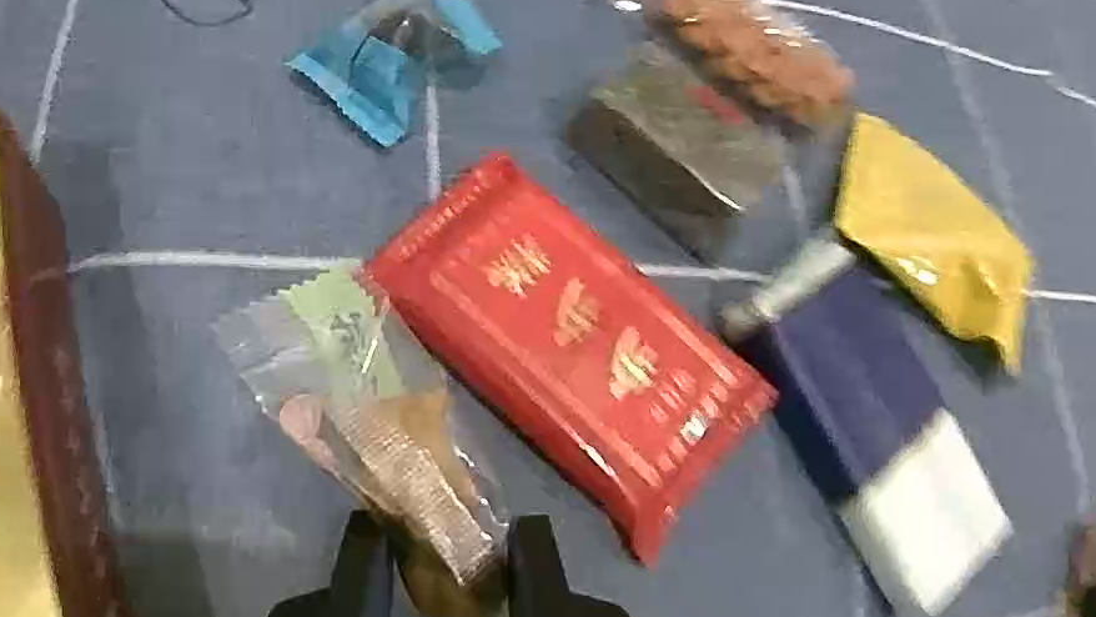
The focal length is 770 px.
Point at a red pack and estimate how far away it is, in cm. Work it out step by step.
Pixel: (532, 309)
Endpoints: (436, 201), (705, 474)
Span in the image = sqrt((705 - 436)**2 + (474 - 201)**2) = 383 px
Actual span ~ 10.4 cm
Distance = focal length * actual span / span in the image = 770 * 10.4 / 383 = 20.9 cm
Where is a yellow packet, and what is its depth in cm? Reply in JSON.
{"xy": [906, 207], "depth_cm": 22.7}
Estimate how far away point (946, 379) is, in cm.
22.7
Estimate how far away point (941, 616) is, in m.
0.198
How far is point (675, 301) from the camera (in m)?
0.221
